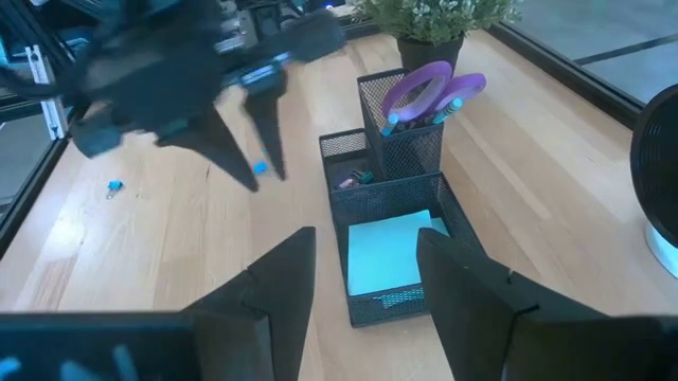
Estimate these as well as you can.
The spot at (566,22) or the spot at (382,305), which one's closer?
The spot at (382,305).
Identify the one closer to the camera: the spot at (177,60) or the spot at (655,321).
The spot at (655,321).
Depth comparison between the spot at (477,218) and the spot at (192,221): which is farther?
The spot at (192,221).
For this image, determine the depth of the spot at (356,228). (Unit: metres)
0.321 metres.
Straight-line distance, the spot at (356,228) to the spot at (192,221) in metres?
0.184 metres.
